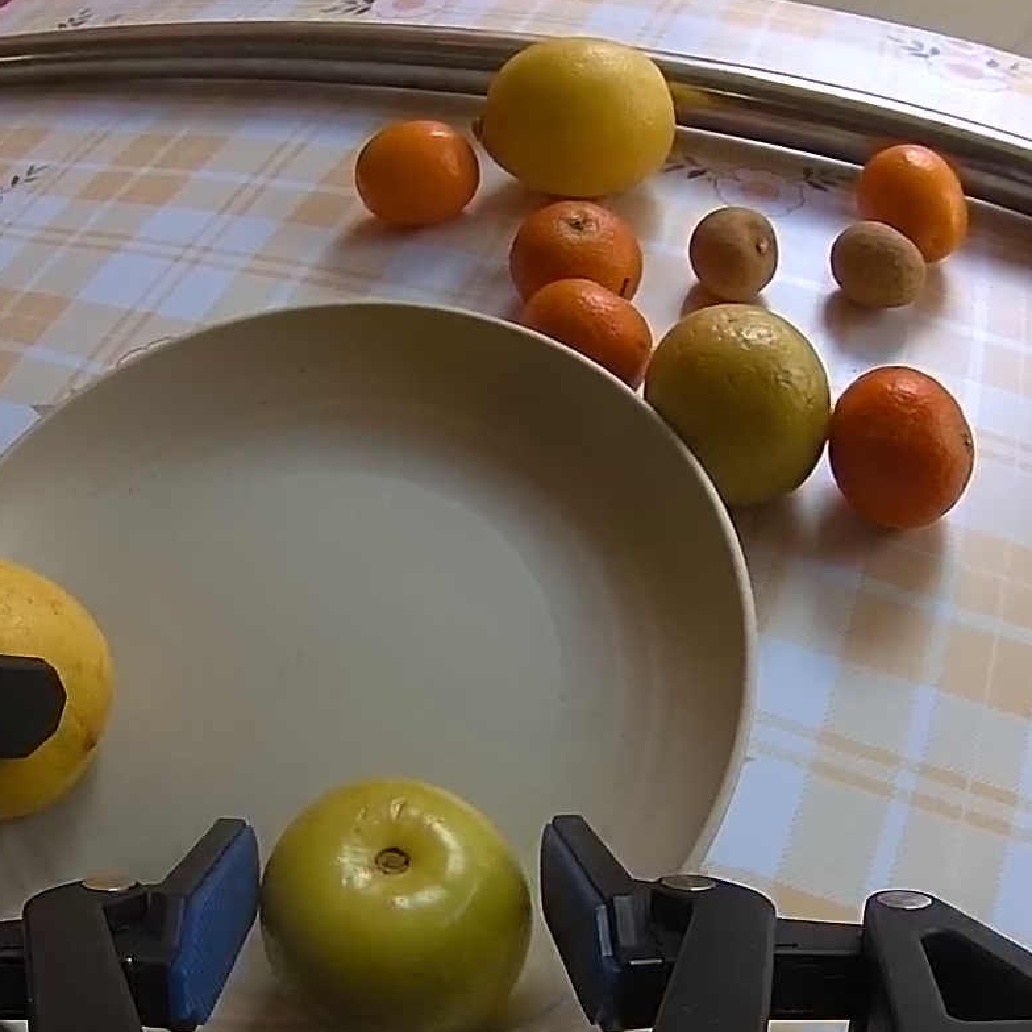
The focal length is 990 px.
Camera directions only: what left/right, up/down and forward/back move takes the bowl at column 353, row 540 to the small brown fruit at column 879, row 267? right 15.0 centimetres; up 8.2 centimetres; forward 0.4 centimetres
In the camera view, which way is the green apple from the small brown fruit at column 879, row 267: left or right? left
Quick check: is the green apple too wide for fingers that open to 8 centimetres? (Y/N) N
